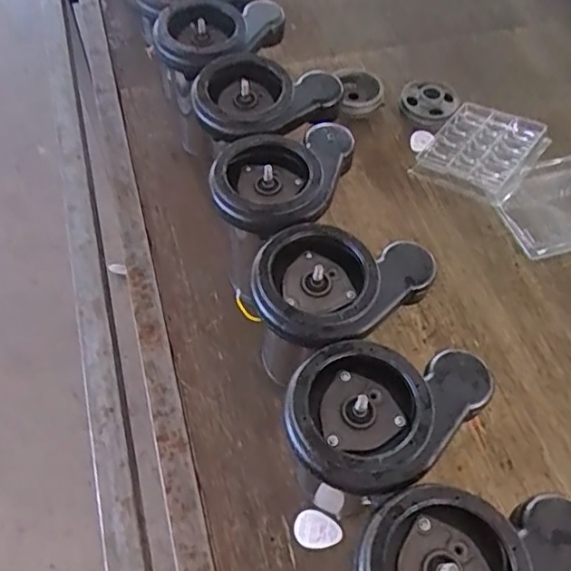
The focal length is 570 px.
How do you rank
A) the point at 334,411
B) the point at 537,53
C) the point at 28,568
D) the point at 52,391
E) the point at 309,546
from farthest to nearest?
the point at 52,391 > the point at 28,568 > the point at 537,53 > the point at 309,546 > the point at 334,411

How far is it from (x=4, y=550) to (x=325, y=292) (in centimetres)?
116.5

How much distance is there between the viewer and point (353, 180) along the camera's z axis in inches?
32.92

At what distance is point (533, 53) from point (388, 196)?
1.523 ft

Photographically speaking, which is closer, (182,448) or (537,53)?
(182,448)

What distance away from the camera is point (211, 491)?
1.924ft

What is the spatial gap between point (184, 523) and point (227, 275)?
0.295 meters

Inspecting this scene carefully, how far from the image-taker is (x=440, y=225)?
2.639 ft

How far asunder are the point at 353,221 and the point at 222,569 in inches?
17.78

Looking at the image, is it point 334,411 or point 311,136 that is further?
point 311,136

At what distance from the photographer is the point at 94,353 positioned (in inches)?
25.75

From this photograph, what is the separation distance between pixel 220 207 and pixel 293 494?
0.995ft

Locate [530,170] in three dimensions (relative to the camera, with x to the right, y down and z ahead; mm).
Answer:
(357, -167, 830)

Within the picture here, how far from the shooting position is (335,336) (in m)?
0.488

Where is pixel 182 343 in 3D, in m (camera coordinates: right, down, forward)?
(-0.120, 0.068, 0.667)

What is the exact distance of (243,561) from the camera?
0.551m

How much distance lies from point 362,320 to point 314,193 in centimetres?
14.7

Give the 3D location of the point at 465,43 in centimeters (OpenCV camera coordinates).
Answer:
(33.2, -44.7, 105.2)

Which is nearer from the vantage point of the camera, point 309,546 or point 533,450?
point 309,546

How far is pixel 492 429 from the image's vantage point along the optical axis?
0.632 meters

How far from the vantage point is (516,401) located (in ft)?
2.143

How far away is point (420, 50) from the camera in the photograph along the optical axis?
1029mm

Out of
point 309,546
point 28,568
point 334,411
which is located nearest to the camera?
point 334,411
